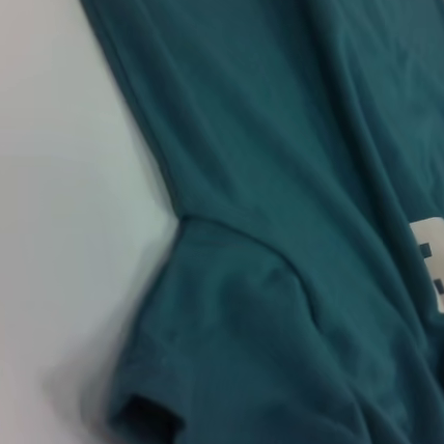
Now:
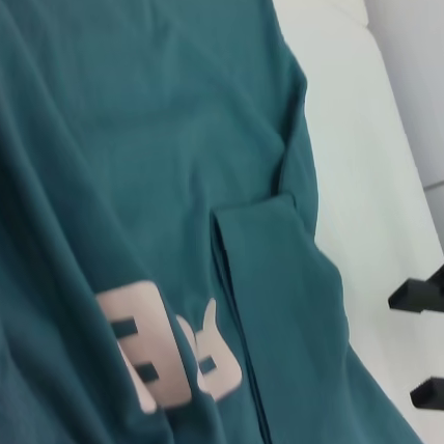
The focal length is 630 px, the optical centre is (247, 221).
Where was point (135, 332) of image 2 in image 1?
[430, 255]
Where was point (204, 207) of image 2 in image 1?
[442, 185]
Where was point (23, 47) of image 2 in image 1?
[354, 52]
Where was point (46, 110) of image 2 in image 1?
[368, 94]
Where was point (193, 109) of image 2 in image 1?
[425, 114]
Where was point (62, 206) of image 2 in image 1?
[382, 160]
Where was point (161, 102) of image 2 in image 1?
[407, 106]
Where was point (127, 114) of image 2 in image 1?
[391, 111]
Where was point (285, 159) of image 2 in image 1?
out of view
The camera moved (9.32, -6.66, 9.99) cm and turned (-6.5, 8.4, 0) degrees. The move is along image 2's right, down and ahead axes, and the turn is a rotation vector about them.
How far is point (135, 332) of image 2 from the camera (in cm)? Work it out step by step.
Match in image 1: (430, 255)
Lens distortion: small
With the camera's turn undone = (430, 255) rotated by (6.5, -8.4, 0) degrees = (333, 183)
Parallax in x = 333 - 135 = 198 px
Pixels from centre = 333 - 247 = 86 px
Depth = (focal length * move right - pixels from centre * move ahead) / parallax = (630 * 9.32 - 86 * 9.99) / 198 = (5871.6 - 859.14) / 198 = 5012.46 / 198 = 25.3 cm
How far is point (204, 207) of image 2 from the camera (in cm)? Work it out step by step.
Match in image 1: (442, 185)
Lens distortion: small
With the camera's turn undone = (442, 185) rotated by (6.5, -8.4, 0) degrees = (346, 115)
Parallax in x = 346 - 204 = 142 px
Pixels from centre = 346 - 247 = 99 px
Depth = (focal length * move right - pixels from centre * move ahead) / parallax = (630 * 9.32 - 99 * 9.99) / 142 = (5871.6 - 989.01) / 142 = 4882.59 / 142 = 34.4 cm
